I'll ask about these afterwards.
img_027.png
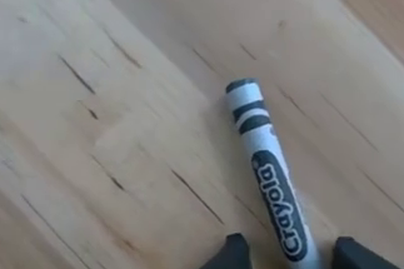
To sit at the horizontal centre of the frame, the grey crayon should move left.
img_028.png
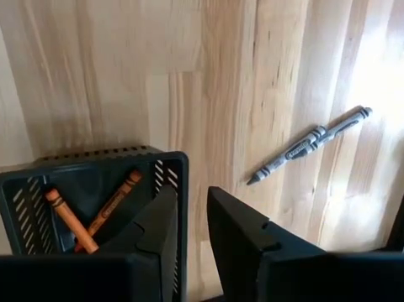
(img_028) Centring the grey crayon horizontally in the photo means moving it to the left.
